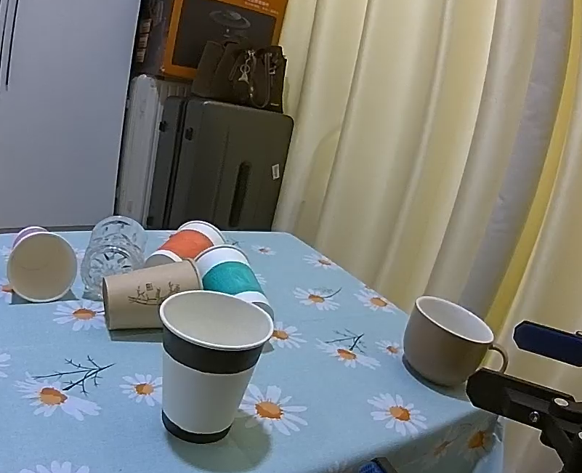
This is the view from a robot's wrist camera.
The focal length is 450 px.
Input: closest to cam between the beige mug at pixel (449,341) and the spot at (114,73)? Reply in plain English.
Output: Between the beige mug at pixel (449,341) and the spot at (114,73), the one more in the foreground is the beige mug at pixel (449,341).
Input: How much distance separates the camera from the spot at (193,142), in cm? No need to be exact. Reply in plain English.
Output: Seen from the camera, the spot at (193,142) lies at a depth of 137cm.
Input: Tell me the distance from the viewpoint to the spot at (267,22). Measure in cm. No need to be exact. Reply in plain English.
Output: The spot at (267,22) sits 157cm from the camera.
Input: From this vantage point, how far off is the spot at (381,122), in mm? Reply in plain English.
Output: The spot at (381,122) lies at roughly 1303mm from the camera.
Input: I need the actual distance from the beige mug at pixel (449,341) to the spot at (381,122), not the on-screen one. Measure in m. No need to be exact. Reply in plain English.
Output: The distance separating the beige mug at pixel (449,341) and the spot at (381,122) is roughly 0.98m.
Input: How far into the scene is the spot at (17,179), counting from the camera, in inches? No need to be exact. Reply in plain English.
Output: The spot at (17,179) lies at roughly 59in from the camera.
